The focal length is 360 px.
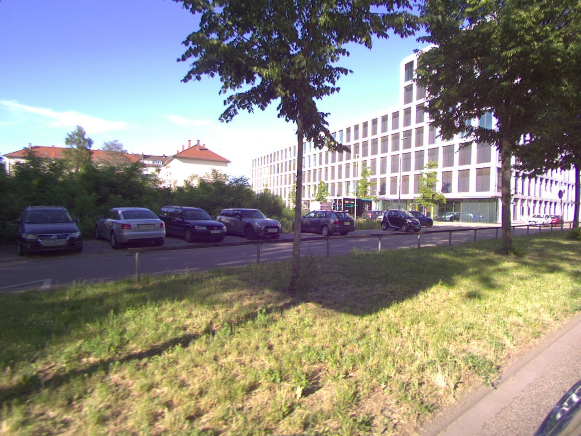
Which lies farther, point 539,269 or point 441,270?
point 539,269

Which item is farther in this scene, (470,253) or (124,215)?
(124,215)

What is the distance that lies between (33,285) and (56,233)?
5165 mm

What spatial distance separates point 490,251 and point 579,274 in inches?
155

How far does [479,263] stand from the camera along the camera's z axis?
31.1ft

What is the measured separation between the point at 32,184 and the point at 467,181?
46094mm

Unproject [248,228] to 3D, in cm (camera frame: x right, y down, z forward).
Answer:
(-201, 50, 1750)

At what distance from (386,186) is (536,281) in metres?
55.0

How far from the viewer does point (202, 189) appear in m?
28.7

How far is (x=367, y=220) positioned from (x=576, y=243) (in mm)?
15196

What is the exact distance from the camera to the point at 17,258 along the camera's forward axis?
10.8 meters

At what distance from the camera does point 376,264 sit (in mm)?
8698

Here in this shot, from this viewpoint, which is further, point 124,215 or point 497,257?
point 124,215

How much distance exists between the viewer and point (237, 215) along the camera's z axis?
59.1 ft

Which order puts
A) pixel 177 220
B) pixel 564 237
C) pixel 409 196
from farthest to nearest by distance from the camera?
pixel 409 196, pixel 564 237, pixel 177 220

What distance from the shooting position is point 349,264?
8303 millimetres

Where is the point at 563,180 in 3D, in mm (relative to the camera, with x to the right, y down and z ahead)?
(46787, -6255, 62105)

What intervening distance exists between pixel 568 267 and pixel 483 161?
39.4 m

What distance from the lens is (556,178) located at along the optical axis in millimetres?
59441

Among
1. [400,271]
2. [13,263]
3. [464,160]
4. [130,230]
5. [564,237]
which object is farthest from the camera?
[464,160]

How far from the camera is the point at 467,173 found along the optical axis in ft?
154

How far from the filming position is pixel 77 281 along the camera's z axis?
291 inches

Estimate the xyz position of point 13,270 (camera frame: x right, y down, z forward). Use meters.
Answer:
(-6.83, 1.24, 8.86)
